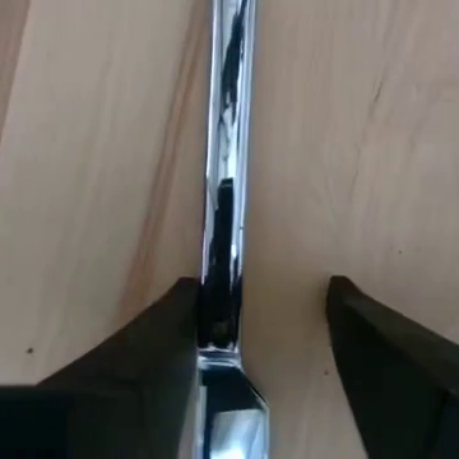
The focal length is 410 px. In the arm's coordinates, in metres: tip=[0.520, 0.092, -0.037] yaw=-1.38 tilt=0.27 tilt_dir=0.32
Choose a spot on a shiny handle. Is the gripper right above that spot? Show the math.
Shiny handle: at (223, 191)
Where the gripper would land: (261, 302)
Error right in the picture ≈ -0.010 m
Error up in the picture ≈ 0.028 m
Picture right, in the arm's axes = (cos(yaw), sin(yaw)) = (cos(-1.38), sin(-1.38)) = (0.190, -0.982)
Picture up, in the arm's axes = (-sin(yaw), cos(yaw)) = (0.982, 0.190)
Move = error right × picture right + error up × picture up = -0.010 × (0.190, -0.982) + 0.028 × (0.982, 0.190) = (0.026, 0.015) m
Target = tip + move = (0.520, 0.092) + (0.026, 0.015) = (0.546, 0.107) m
Distance to move = √(0.026² + 0.015²) = 0.030 m
Lined up (within 0.02 m)? 0.030 ≥ 0.02, so no
